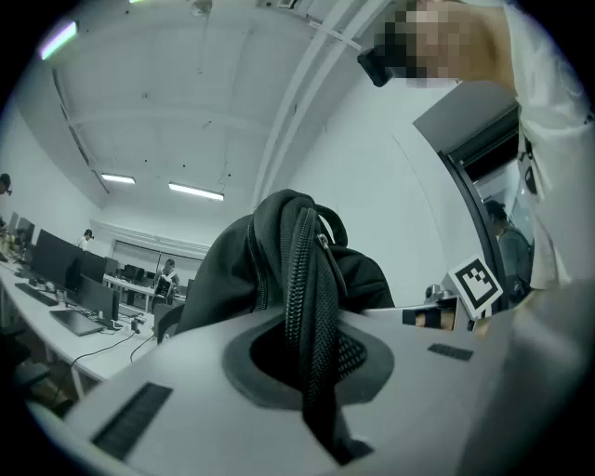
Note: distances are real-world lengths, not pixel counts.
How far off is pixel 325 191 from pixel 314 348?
3.504 feet

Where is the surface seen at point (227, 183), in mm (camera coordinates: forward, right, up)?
(2817, -1612, 1181)

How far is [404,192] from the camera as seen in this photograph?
45.0cm

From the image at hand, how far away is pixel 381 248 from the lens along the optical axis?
52.0cm

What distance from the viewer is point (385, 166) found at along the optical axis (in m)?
0.545

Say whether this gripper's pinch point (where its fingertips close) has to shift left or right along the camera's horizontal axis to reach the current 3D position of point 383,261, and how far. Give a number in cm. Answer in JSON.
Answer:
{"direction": "right", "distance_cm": 32.1}

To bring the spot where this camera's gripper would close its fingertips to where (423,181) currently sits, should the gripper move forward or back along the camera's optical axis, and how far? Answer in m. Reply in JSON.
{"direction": "forward", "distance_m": 0.268}

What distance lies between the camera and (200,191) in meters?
2.222

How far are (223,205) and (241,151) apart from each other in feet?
5.748

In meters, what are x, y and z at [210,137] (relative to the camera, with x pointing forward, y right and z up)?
(1.787, -1.461, 1.633)

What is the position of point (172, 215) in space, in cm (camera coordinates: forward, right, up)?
(280.1, -319.9, 53.8)

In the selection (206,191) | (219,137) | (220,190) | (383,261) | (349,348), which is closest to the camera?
(349,348)

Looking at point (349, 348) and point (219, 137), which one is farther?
point (219, 137)

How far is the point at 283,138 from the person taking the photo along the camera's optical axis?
4.933 ft

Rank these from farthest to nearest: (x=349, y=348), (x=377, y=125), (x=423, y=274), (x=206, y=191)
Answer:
(x=206, y=191) → (x=377, y=125) → (x=423, y=274) → (x=349, y=348)

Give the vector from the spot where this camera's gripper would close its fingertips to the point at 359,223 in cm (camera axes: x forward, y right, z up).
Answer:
(55.3, 28.6, 11.8)

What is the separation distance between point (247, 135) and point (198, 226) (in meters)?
2.526

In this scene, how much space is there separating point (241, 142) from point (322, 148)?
1.535m

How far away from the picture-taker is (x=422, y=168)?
1.248 feet

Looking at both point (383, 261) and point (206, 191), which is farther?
point (206, 191)

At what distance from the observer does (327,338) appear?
0.232ft

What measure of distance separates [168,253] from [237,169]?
107.44 inches

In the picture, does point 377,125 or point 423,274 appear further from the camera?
point 377,125

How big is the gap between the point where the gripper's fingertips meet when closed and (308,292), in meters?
0.035

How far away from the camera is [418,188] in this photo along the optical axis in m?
0.396

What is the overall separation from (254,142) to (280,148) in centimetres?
74.1

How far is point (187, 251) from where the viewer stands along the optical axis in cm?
288.7
